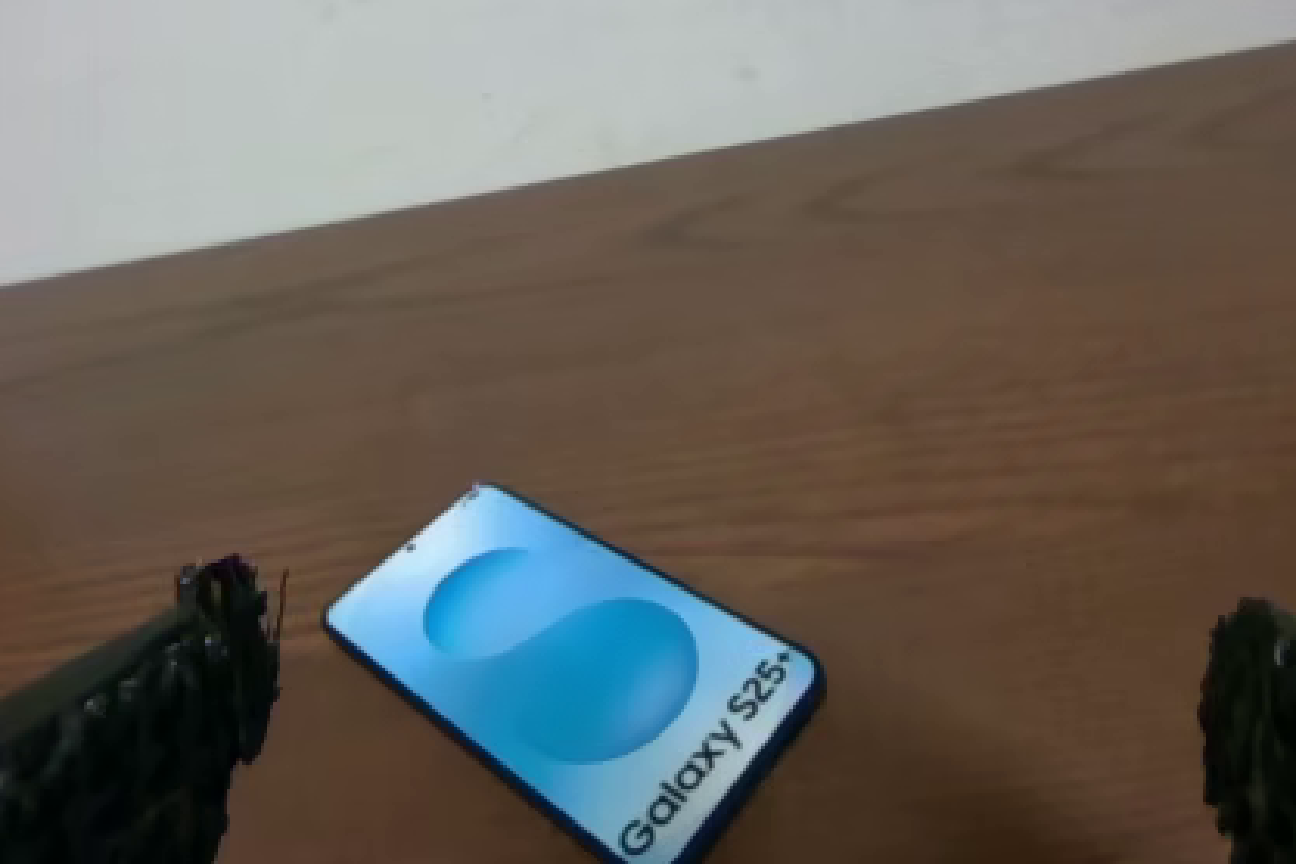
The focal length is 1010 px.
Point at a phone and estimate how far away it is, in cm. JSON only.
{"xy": [620, 694], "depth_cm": 28.7}
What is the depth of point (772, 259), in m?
0.494
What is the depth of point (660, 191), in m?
0.583
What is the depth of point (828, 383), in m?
0.405
